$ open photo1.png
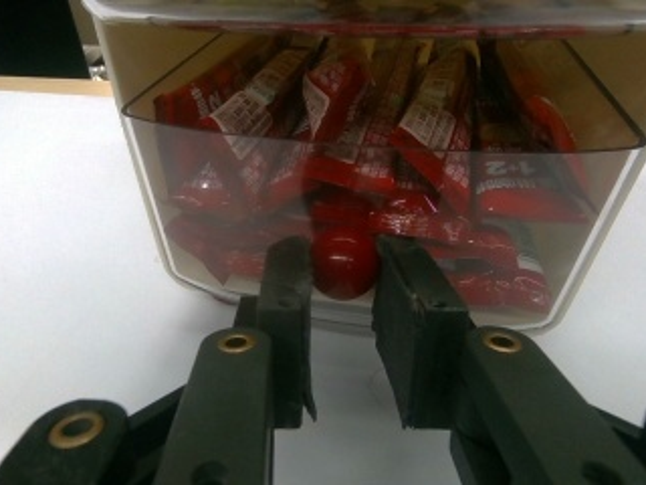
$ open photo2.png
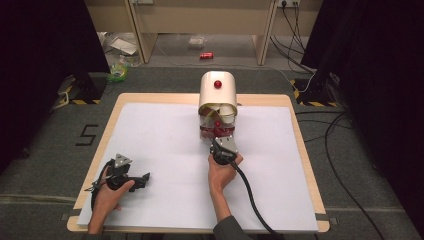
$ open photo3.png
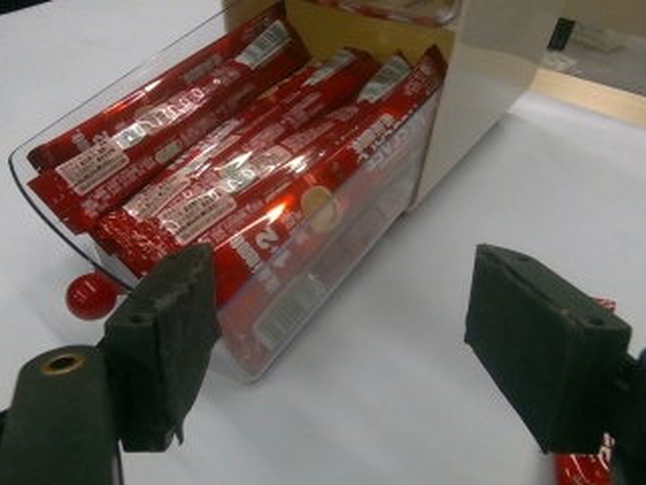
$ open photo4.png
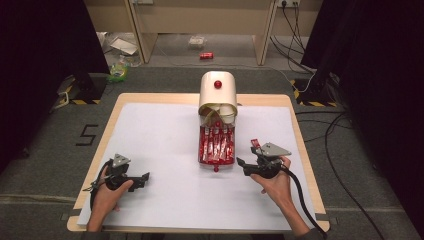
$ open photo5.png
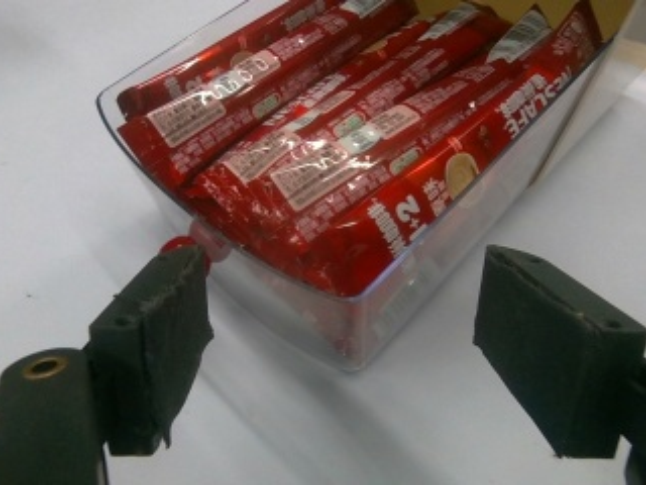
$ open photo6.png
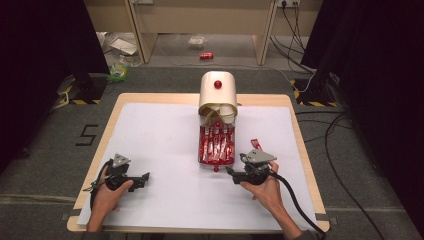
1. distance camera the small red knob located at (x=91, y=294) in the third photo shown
15.3cm
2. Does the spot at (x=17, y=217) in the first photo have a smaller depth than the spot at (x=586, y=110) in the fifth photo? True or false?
false
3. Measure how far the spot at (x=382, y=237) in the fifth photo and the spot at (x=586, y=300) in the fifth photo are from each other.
5.1cm
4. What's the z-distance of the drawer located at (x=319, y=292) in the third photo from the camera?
17.8cm
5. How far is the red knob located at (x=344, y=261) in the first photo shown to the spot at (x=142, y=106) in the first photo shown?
7.0cm
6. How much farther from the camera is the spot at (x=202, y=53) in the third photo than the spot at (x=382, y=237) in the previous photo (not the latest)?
9.3cm
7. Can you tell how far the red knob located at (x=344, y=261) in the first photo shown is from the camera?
8.8cm
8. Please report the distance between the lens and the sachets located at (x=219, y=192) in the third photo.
15.8cm
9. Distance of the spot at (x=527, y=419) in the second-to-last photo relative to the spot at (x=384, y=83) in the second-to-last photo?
12.7cm
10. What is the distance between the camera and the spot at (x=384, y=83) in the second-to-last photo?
16.3cm
